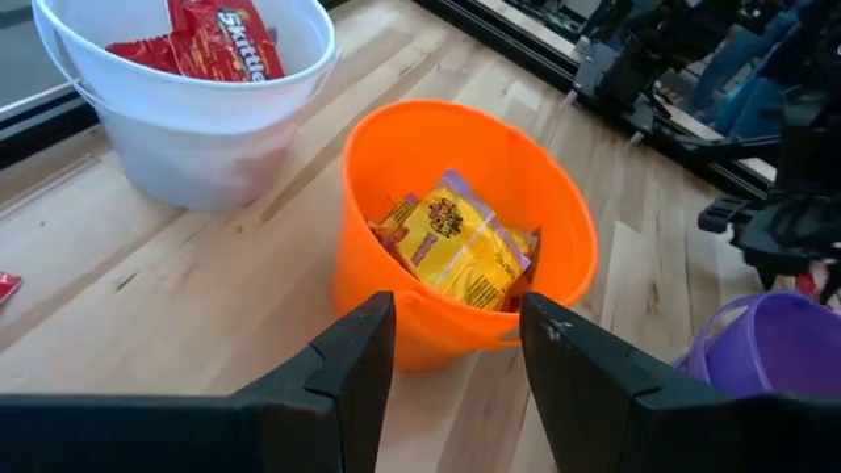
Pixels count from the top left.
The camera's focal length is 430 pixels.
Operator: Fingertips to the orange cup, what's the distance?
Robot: ~181 millimeters
